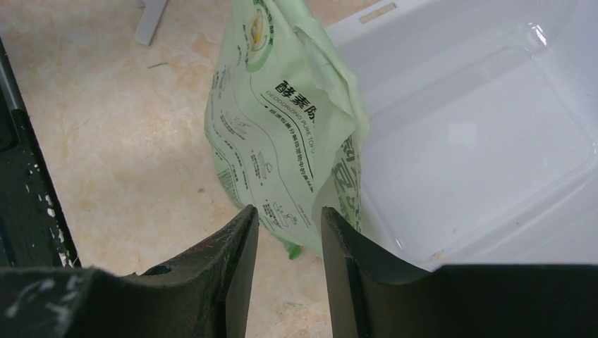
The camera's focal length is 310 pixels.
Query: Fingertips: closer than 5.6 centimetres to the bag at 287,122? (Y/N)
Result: N
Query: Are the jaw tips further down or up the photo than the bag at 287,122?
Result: down
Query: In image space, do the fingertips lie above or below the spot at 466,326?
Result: above
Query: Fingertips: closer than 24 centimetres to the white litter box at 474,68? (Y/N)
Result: N
